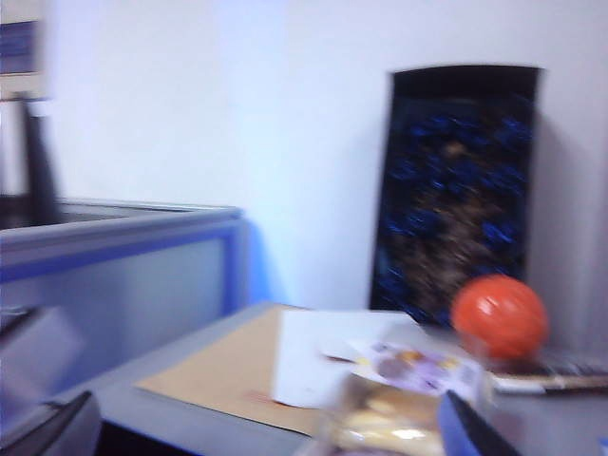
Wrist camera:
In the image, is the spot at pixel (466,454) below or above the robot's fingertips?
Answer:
The spot at pixel (466,454) appears below the robot's fingertips in the image.
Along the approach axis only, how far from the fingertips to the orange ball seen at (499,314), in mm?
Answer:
214 mm or so.
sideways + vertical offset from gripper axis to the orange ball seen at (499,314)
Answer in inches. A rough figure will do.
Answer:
The gripper should go 6 in to the right and 7 in down.
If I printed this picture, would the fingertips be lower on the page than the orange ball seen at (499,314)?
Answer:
Yes.
